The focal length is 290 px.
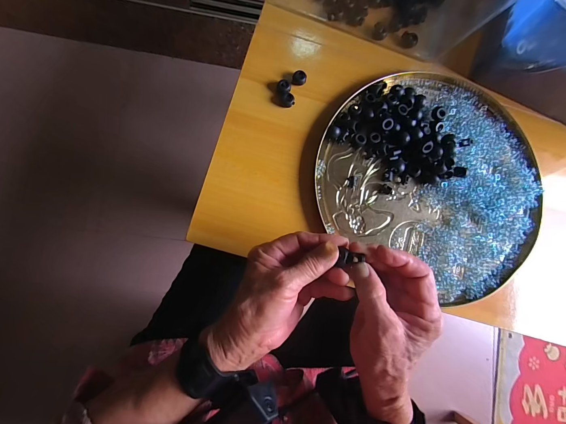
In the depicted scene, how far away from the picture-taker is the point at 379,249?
9.98 inches

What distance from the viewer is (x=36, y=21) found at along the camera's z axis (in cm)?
89.4

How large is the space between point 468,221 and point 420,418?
0.761ft

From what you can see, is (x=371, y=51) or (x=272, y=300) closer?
(x=272, y=300)

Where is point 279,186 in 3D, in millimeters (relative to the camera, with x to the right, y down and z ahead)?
(-4, -32, 357)

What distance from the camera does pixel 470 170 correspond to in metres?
0.366

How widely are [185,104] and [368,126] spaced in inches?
30.27

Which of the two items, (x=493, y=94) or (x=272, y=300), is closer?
(x=272, y=300)

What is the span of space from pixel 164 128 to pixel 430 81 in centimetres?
83.4

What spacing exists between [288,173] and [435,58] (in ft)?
0.857

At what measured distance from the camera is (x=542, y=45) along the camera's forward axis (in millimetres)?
330

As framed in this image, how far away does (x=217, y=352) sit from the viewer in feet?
0.801

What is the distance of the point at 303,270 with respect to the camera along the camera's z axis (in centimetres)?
25.2

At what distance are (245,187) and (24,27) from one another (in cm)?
108.6

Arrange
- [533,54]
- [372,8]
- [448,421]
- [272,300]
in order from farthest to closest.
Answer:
[448,421] > [372,8] > [533,54] > [272,300]

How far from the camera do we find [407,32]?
15.24 inches

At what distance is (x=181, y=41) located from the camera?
2.938 ft

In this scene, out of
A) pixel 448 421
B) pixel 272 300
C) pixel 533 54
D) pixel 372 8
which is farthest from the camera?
pixel 448 421

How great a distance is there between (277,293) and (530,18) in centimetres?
38.8

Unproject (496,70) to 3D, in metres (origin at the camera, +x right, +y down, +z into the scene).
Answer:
(0.275, -0.182, 0.367)

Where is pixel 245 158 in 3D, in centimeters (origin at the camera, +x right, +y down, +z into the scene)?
(-4.6, -6.7, 35.5)

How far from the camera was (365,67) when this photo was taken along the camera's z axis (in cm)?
38.4

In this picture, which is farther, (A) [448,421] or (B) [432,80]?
(A) [448,421]
